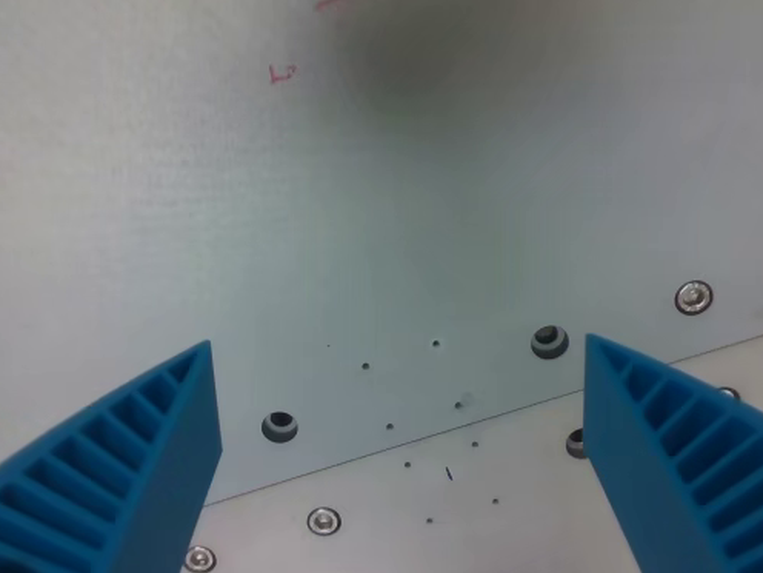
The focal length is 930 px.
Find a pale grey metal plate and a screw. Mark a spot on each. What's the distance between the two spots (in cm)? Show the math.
Pale grey metal plate: at (357, 191), depth: about 45.6 cm
Screw: at (693, 296), depth: about 48.7 cm
Offset across the image: about 18.1 cm
Depth offset = 48.7 - 45.6 = 3.1 cm
Straight-line distance = sqrt(offset across the image^2 + depth offset^2) = sqrt(18.1^2 + 3.1^2) = 18.4 cm
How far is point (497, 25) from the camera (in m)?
0.424
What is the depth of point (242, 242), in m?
0.467
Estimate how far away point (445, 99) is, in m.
0.438
